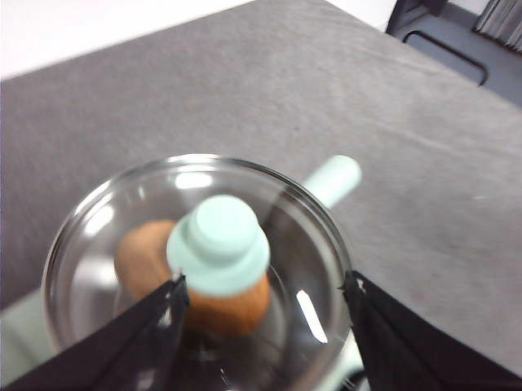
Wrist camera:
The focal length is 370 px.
(1) does the gripper's pointing line pass within 4.6 centimetres of the knob near column 218, row 244
True or false?
Solution: true
(2) How far does the hand need to go straight ahead to be even with the knob near column 218, row 244? No need to be exact.
Solution: 4 centimetres
